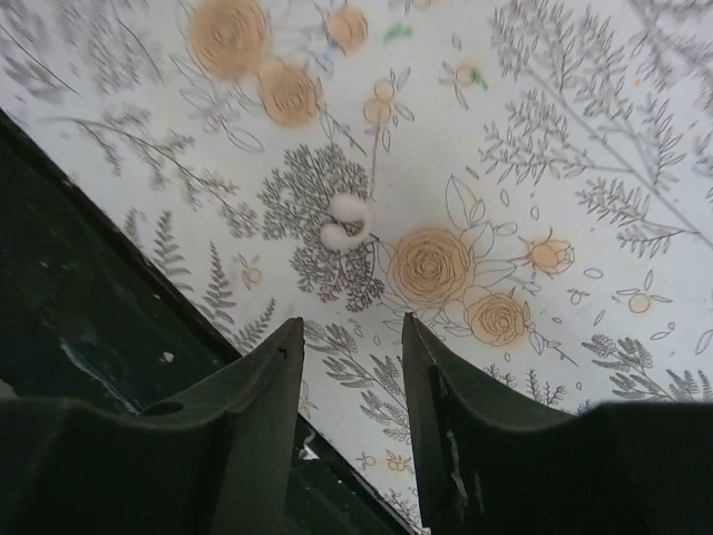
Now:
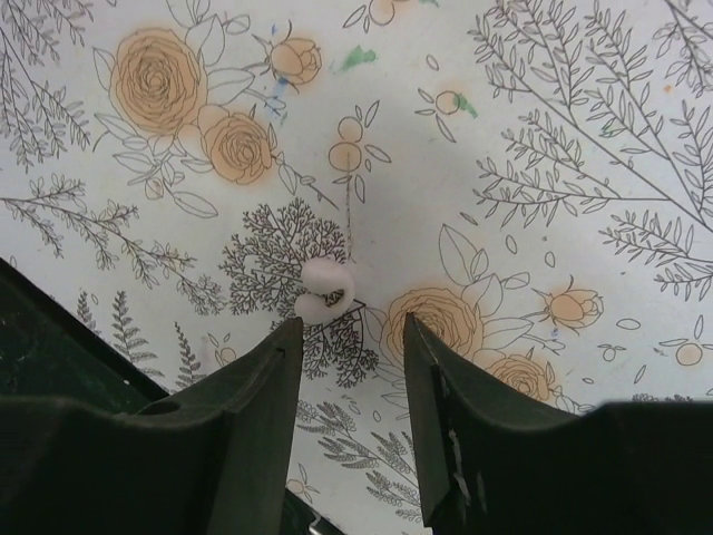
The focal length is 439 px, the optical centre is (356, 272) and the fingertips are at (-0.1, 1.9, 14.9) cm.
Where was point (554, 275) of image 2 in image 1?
[537, 227]
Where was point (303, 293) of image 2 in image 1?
[327, 224]
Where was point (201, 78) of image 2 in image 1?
[265, 35]
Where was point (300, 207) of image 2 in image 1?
[334, 150]
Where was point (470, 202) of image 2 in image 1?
[475, 159]
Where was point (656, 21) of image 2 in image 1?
[633, 28]
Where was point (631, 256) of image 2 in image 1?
[599, 216]
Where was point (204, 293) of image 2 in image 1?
[241, 218]
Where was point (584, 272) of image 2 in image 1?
[561, 226]
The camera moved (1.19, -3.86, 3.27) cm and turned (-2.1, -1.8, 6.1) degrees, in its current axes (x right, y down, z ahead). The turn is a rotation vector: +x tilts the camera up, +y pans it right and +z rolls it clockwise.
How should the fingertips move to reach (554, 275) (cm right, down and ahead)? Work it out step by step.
Match in image 1: (537, 227)
Lens distortion: small
Without the rotation = (537, 227) rotated by (2.1, 1.8, -6.1) degrees = (548, 190)
Disparity in y = 190 - 275 = -85 px
Pixels from centre = 190 - 272 = -82 px
Depth = (focal length * move down - pixels from centre * move ahead) / disparity = (439 * (-3.86) - (-82) * 3.27) / (-85) = (-1694.54 - (-268.14)) / (-85) = -1426.4 / (-85) = 16.8 cm
Right of the camera = (x - centre x) * depth / focal length = (554 - 356) * 16.8 / 439 = 7.6 cm
Down from the camera = (y - centre y) * depth / focal length = (275 - 272) * 16.8 / 439 = 0.1 cm
From the fingertips = (right, down, depth) - fingertips = (7.6, 0.1, 16.8) - (-0.1, 1.9, 14.9) = (7.7, -1.8, 1.9) cm
Would the fingertips close on that exact spot? no
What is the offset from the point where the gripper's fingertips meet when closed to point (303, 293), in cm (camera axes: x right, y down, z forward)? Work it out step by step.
Match in image 1: (327, 224)
Lens distortion: small
Without the rotation = (327, 224) rotated by (2.1, 1.8, -6.1) degrees = (335, 210)
Disparity in y = 210 - 293 = -83 px
Pixels from centre = 210 - 272 = -62 px
Depth = (focal length * move down - pixels from centre * move ahead) / disparity = (439 * (-3.86) - (-62) * 3.27) / (-83) = (-1694.54 - (-202.74)) / (-83) = -1491.8 / (-83) = 18.0 cm
Right of the camera = (x - centre x) * depth / focal length = (303 - 356) * 18.0 / 439 = -2.2 cm
Down from the camera = (y - centre y) * depth / focal length = (293 - 272) * 18.0 / 439 = 0.9 cm
From the fingertips = (right, down, depth) - fingertips = (-2.2, 0.9, 18.0) - (-0.1, 1.9, 14.9) = (-2.1, -1.0, 3.1) cm
Would the fingertips close on that exact spot? no
